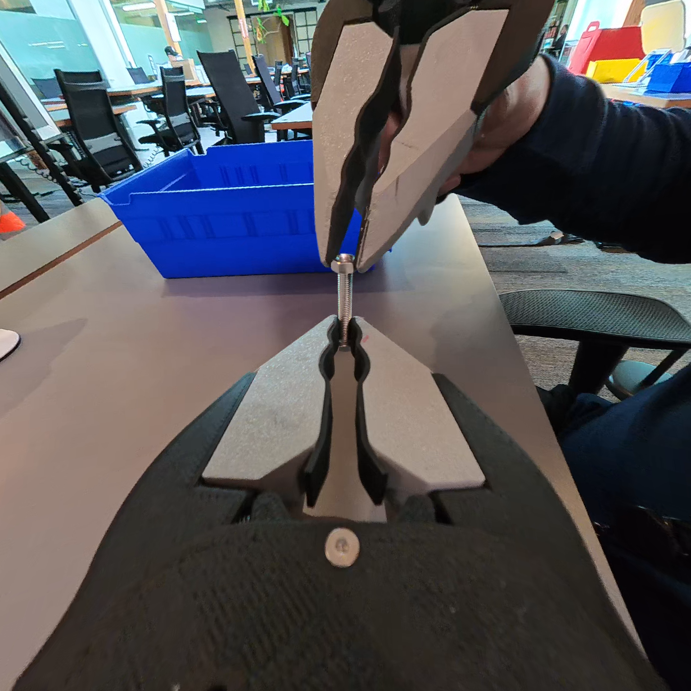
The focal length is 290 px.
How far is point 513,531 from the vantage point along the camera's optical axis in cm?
5.6

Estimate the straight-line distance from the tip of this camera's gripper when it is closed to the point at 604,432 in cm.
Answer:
27.8

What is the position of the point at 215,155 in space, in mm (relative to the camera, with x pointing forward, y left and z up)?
(435, 196, 285)

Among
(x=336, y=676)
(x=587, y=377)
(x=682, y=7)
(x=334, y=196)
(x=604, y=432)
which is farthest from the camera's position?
(x=682, y=7)

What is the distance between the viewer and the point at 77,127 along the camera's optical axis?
2078 mm

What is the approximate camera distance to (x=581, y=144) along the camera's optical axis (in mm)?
205

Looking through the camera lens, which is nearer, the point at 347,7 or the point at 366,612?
the point at 366,612

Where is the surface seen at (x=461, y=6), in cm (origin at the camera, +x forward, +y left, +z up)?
(10.9, -4.4, 12.8)

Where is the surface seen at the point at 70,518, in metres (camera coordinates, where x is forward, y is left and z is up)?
(0.171, 0.162, -0.102)

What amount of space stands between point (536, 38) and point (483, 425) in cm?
12.8

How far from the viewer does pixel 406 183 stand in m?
0.103

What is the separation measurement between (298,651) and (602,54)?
130.27 inches

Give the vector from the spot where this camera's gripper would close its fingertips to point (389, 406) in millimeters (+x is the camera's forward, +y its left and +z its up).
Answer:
(-70, -13, -32)

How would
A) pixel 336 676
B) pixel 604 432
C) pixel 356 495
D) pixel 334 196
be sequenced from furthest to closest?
pixel 604 432 → pixel 356 495 → pixel 334 196 → pixel 336 676

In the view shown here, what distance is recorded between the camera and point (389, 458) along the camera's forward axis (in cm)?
6.9

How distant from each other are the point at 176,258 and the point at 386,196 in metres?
0.323

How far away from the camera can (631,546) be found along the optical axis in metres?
0.195

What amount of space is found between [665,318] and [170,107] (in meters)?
4.032

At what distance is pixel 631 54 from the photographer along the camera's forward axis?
1.898m

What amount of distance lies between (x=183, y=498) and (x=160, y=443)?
6.91 inches

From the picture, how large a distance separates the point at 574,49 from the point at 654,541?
3.476m

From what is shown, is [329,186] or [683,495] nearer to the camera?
[329,186]

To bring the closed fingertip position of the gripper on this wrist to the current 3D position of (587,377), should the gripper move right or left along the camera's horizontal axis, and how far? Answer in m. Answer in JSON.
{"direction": "right", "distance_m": 0.364}

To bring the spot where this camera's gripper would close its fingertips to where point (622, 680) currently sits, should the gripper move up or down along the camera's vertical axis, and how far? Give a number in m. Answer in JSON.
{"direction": "down", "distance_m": 0.060}

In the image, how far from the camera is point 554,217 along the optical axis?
257 mm

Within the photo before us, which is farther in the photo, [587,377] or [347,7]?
[587,377]

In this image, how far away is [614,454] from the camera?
23.8cm
